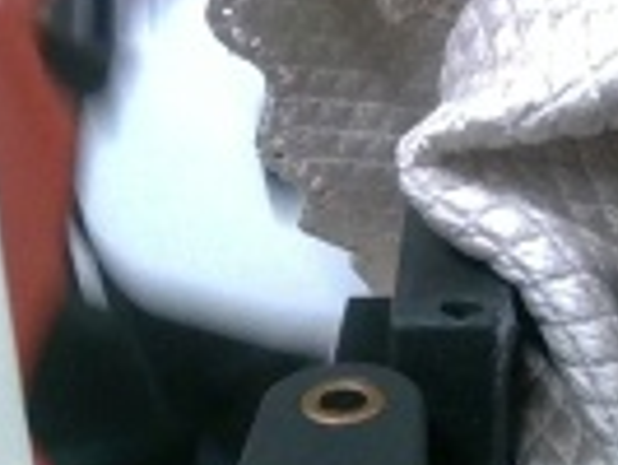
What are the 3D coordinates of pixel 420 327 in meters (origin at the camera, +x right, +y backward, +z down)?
(0.008, -0.074, 0.007)

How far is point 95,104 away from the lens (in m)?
0.150

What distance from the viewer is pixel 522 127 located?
0.077m

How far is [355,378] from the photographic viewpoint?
7.4cm

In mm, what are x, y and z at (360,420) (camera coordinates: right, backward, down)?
(4, -69, 13)

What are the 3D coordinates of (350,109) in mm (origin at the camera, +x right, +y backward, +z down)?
(4, -93, -11)

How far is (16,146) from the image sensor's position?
0.154 m

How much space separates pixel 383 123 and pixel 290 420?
1.33 inches

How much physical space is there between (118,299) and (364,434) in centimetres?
9.7

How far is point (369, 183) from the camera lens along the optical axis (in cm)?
9.7

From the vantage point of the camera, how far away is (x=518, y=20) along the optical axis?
7.8 centimetres

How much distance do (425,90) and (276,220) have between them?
0.201 feet

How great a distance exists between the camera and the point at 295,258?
0.152 meters

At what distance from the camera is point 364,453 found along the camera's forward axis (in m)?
0.065

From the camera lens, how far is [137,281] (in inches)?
6.21

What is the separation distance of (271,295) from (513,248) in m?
0.078
